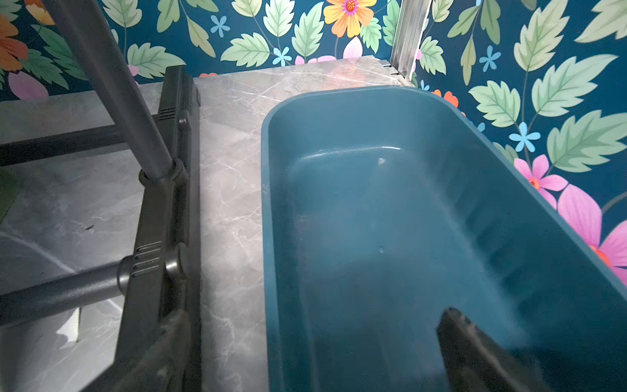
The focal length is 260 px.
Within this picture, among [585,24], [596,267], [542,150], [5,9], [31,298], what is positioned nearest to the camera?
[596,267]

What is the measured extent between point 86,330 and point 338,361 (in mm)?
162

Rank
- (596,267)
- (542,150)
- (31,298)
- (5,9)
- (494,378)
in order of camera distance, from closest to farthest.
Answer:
(494,378) → (596,267) → (31,298) → (542,150) → (5,9)

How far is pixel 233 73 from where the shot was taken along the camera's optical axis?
0.389m

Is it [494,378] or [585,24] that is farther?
[585,24]

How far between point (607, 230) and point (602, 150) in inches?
2.70

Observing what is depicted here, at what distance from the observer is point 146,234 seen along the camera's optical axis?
17.0 cm

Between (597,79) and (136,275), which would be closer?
(136,275)

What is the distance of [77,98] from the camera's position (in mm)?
365

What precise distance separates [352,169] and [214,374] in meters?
0.186

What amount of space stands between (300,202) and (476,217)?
0.139 meters

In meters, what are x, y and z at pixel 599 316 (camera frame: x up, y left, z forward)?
(-0.055, -0.139, 0.132)

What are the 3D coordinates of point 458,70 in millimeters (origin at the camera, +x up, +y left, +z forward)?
(164, -201, 351)

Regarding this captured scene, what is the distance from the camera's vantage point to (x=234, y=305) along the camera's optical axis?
0.583 ft

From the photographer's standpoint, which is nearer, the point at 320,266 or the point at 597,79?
the point at 320,266

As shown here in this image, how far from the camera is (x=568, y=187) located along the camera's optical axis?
261 mm

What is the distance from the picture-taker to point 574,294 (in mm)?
141

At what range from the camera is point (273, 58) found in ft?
1.358

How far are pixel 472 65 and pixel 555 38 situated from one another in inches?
3.67

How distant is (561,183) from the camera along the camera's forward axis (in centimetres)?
26.6

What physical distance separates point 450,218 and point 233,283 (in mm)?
180

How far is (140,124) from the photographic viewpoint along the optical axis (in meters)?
0.169

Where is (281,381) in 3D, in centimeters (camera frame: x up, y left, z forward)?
(-6.5, 1.2, 10.0)
